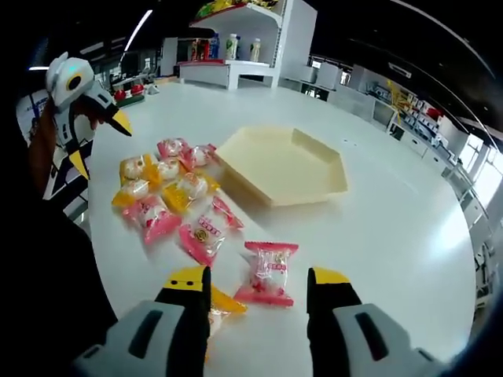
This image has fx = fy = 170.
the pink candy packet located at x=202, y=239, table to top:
24mm.
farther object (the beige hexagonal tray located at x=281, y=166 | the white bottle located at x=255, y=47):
The white bottle.
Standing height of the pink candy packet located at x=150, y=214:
25mm.
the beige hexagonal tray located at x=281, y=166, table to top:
34mm.
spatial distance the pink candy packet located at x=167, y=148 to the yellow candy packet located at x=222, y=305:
244mm.
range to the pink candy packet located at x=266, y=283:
121mm.
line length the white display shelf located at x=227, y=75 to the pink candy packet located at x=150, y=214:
816mm.
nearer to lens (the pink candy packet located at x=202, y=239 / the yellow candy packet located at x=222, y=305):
The yellow candy packet.
